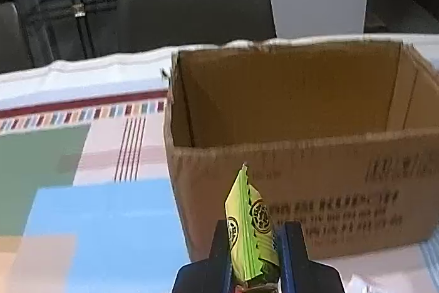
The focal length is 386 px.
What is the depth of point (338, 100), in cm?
39.7
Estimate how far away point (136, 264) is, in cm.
33.9
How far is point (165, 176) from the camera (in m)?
0.43
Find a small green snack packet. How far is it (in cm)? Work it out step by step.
Position in the image: (251, 226)
Edge pixels: (229, 242), (273, 235)
Span in the image = sqrt((273 - 229)**2 + (242 - 235)**2) = 45 px
Physical span ~ 1.2 cm
Distance from the camera = focal length * physical span / span in the image = 386 * 1.2 / 45 = 10.3 cm
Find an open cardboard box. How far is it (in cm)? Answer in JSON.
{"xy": [319, 148], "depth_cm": 24.4}
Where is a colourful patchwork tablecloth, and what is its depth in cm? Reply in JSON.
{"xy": [12, 210], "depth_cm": 38.5}
